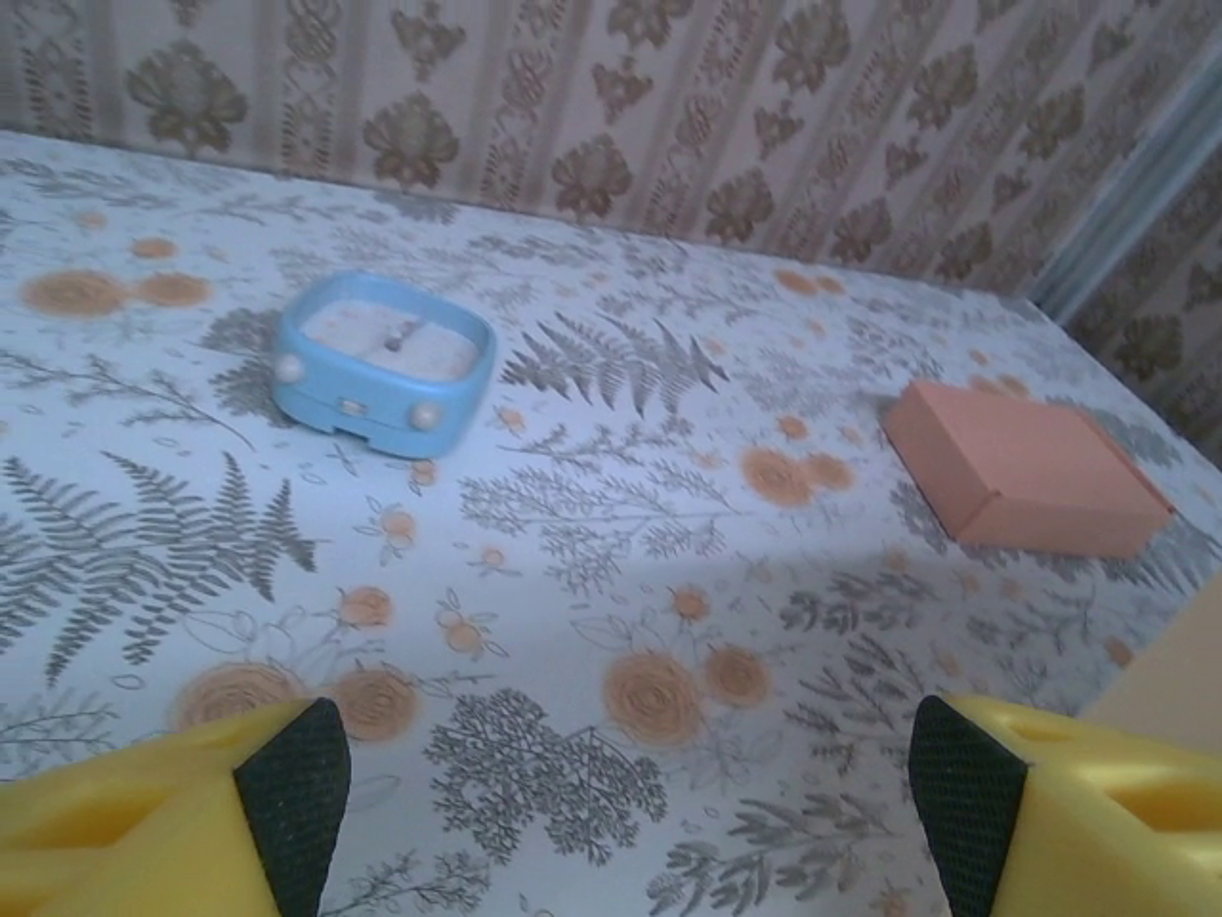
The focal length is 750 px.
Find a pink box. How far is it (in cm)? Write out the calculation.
Location: (1016, 472)
Endpoints: (900, 453), (1168, 503)
Apparent size = √((1168 - 900)² + (503 - 453)²) = 273 px
Actual size ≈ 16.9 cm
Distance = focal length × actual size / apparent size = 750 × 16.9 / 273 = 46.4 cm
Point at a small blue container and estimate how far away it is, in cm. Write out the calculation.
Location: (413, 419)
Endpoints: (280, 329), (480, 397)
Apparent size = √((480 - 280)² + (397 - 329)²) = 211 px
Actual size ≈ 8.7 cm
Distance = focal length × actual size / apparent size = 750 × 8.7 / 211 = 30.9 cm
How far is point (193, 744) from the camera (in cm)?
7.7
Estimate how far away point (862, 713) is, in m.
0.322
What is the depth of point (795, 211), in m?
0.675
